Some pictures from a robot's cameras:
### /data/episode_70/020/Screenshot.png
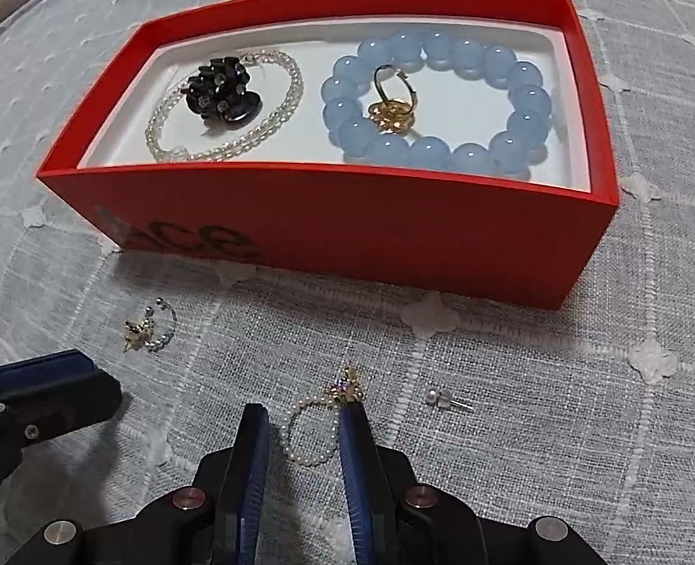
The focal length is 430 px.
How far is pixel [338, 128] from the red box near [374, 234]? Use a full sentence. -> The Euclidean distance from pixel [338, 128] to the red box near [374, 234] measures 3.7 cm.
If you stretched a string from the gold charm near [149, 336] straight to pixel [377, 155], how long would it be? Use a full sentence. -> From the gold charm near [149, 336] to pixel [377, 155] it is 10.5 cm.
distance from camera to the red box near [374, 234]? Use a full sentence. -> The distance from the camera to the red box near [374, 234] is 11.3 cm.
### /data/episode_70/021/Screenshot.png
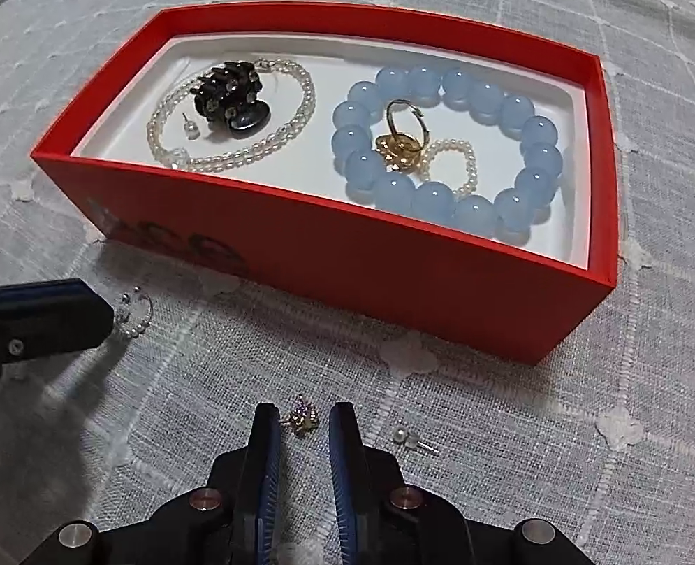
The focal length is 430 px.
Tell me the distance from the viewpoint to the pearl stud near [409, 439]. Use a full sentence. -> The camera depth at the pearl stud near [409, 439] is 11.9 cm.
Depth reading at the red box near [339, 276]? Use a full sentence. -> The red box near [339, 276] lies at roughly 12.1 cm from the camera.
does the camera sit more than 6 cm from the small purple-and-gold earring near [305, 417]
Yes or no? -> Yes
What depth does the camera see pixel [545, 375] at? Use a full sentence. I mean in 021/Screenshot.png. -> Seen from the camera, pixel [545, 375] lies at a depth of 12.4 cm.
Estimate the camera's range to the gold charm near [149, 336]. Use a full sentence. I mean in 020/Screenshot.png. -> The gold charm near [149, 336] has a depth from the camera of 14.9 cm.
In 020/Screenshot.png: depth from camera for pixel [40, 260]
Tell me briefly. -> The distance between the lens and pixel [40, 260] is 18.2 cm.
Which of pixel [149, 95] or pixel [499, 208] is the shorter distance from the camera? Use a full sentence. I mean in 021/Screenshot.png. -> Between pixel [149, 95] and pixel [499, 208], the one more in the foreground is pixel [499, 208].
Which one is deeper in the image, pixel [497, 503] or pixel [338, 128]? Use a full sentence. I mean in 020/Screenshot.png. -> Of pixel [338, 128] and pixel [497, 503], the camera is farther from pixel [338, 128].
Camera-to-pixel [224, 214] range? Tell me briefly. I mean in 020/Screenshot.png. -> Pixel [224, 214] is at a depth of 12.3 cm.
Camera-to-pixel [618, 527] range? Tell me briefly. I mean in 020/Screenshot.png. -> In camera coordinates, pixel [618, 527] has a depth of 8.9 cm.
